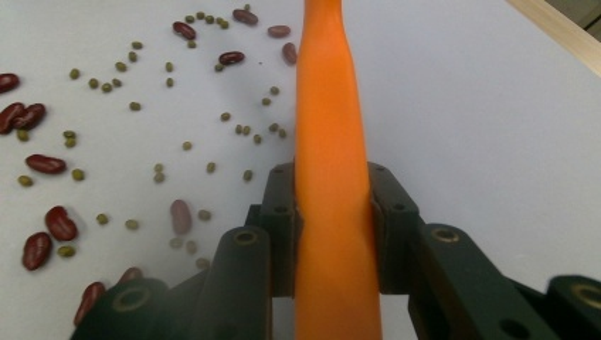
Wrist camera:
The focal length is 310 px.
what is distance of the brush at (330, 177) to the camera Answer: I'd estimate 8.4cm.
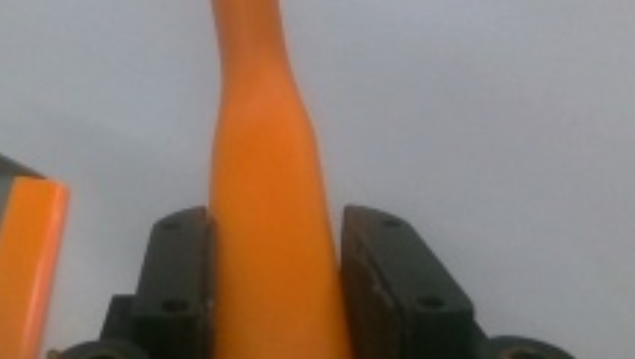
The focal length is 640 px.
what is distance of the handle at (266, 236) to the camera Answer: I'd estimate 10.3cm.
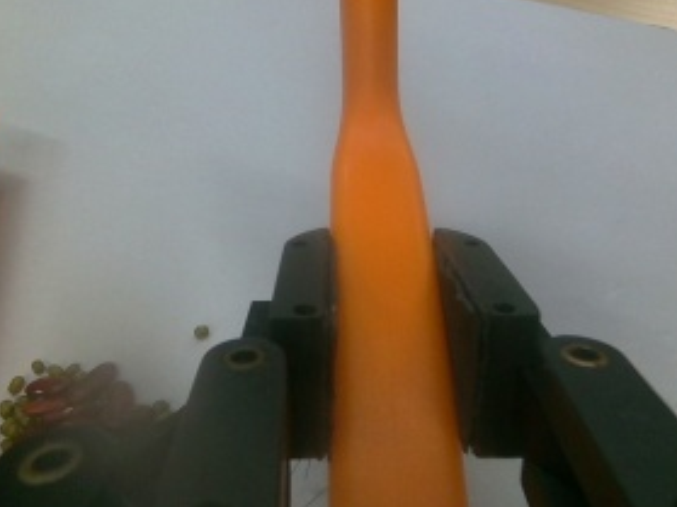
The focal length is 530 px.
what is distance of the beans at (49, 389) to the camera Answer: I'd estimate 16.3cm.
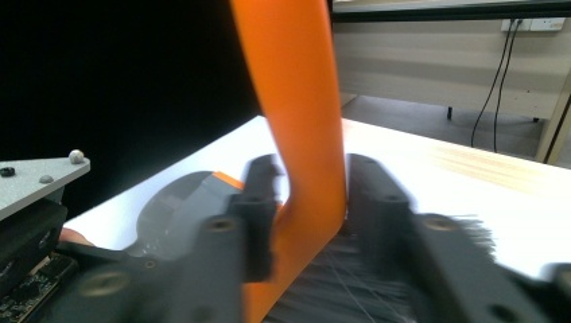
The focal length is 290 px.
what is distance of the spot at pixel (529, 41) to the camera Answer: I'd estimate 105.1cm.
